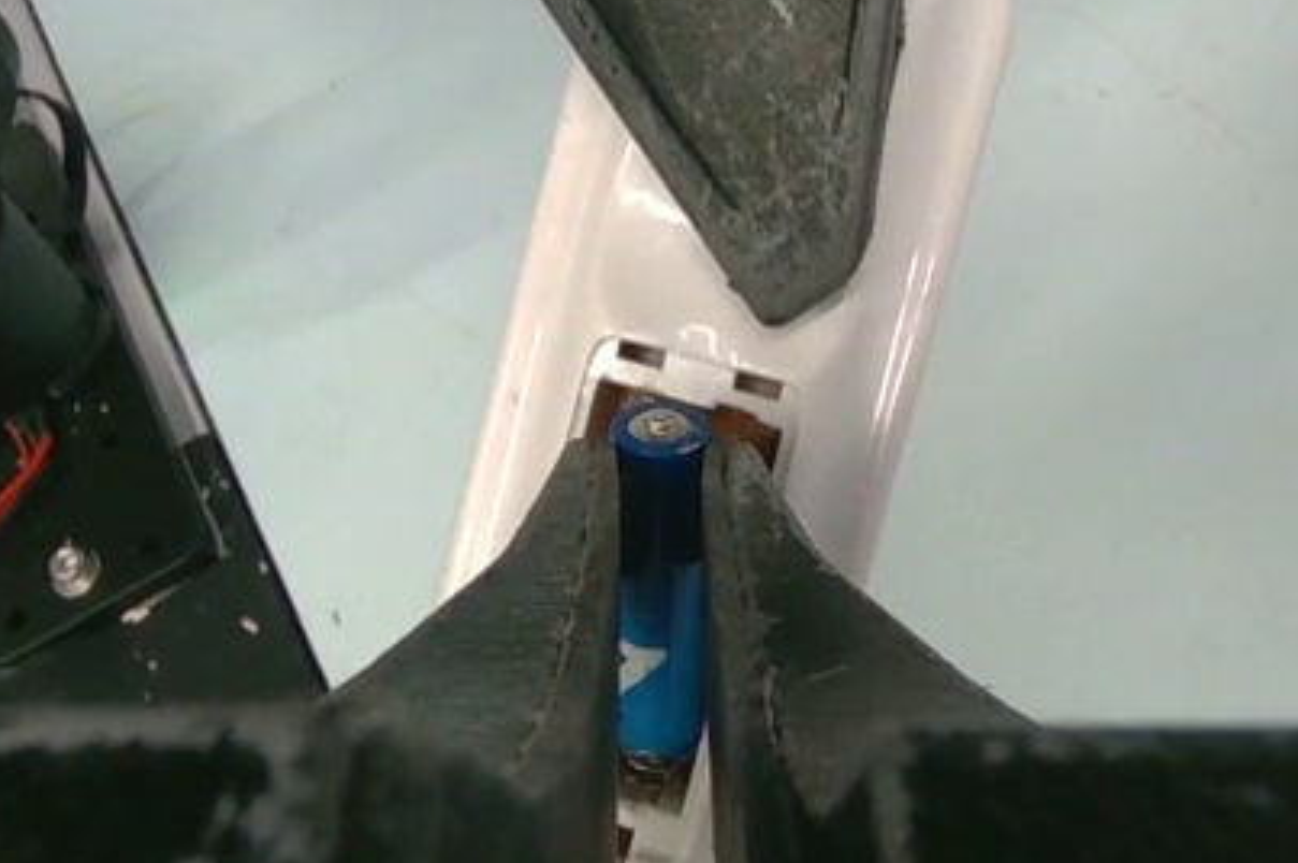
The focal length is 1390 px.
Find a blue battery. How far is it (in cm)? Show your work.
Location: (655, 429)
Endpoints: (661, 404), (661, 764)
Size in pixels = 764 - 404 = 360 px
Actual size ≈ 3.6 cm
Depth = focal length * actual size / size in pixels = 1390 * 3.6 / 360 = 13.9 cm
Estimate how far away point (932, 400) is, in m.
0.386
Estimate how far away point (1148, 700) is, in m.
0.332
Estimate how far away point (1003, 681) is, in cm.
34.0
